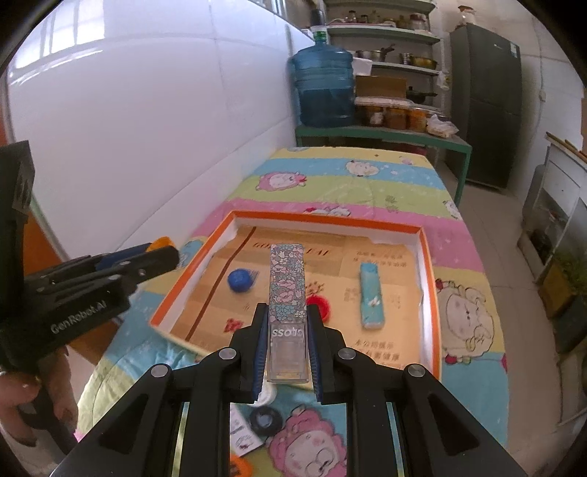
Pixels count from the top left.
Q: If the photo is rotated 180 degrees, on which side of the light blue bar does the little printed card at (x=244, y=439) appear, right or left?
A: Right.
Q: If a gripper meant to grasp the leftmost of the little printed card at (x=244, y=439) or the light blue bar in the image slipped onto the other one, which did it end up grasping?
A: The light blue bar.
